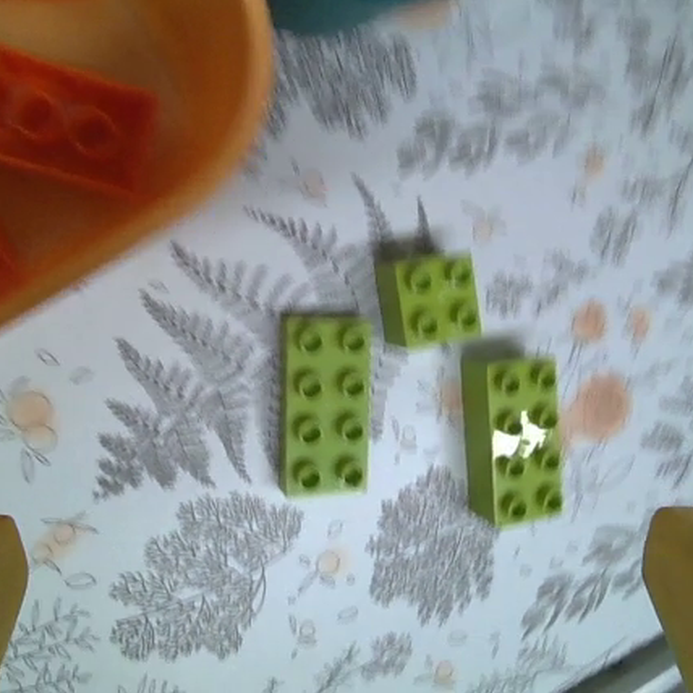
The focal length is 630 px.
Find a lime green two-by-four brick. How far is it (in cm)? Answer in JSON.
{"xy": [515, 476], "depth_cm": 23.8}
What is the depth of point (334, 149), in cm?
23.6
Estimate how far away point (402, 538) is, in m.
0.249
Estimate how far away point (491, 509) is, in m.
0.242
